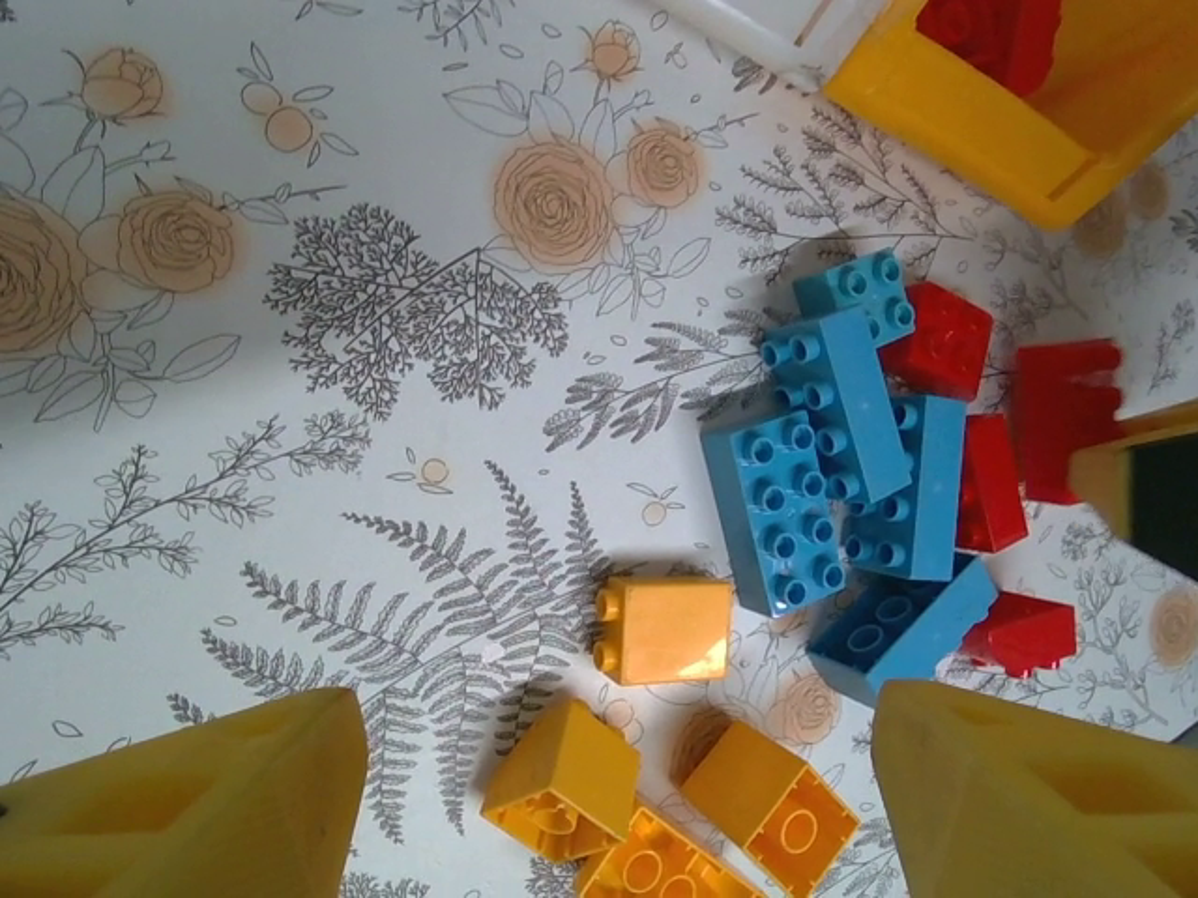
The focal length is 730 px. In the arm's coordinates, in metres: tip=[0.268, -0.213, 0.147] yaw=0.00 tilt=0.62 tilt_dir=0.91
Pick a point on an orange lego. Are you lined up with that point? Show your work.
Orange lego: pixel (667, 625)
Where the gripper would land if lowered vertically: (435, 580)
Offset right in the picture ≈ 0.069 m
Offset up in the picture ≈ -0.018 m
Picture right, in the arm's axes = (cos(yaw), sin(yaw)) = (cos(0.00), sin(0.00)) = (1.000, 0.000)
Picture up, in the arm's axes = (-sin(yaw), cos(yaw)) = (0.000, 1.000)
Move = offset right × picture right + offset up × picture up = 0.069 × (1.000, 0.000) + (-0.018) × (0.000, 1.000) = (0.069, -0.018) m
Target = tip + move = (0.268, -0.213) + (0.069, -0.018) = (0.337, -0.231) m
Length of the move = √(0.069² + (-0.018)²) = 0.071 m
Lined up (within 0.02 m)? 0.071 ≥ 0.02, so no
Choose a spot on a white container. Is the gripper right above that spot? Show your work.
White container: pixel (800, 38)
Where the gripper would land if lowered vertically: (435, 580)
Offset right in the picture ≈ 0.103 m
Offset up in the picture ≈ 0.161 m
Picture right, in the arm's axes = (cos(yaw), sin(yaw)) = (cos(0.00), sin(0.00)) = (1.000, 0.000)
Picture up, in the arm's axes = (-sin(yaw), cos(yaw)) = (0.000, 1.000)
Move = offset right × picture right + offset up × picture up = 0.103 × (1.000, 0.000) + 0.161 × (0.000, 1.000) = (0.103, 0.161) m
Target = tip + move = (0.268, -0.213) + (0.103, 0.161) = (0.371, -0.052) m
Length of the move = √(0.103² + 0.161²) = 0.191 m
Lined up (within 0.02 m)? 0.191 ≥ 0.02, so no
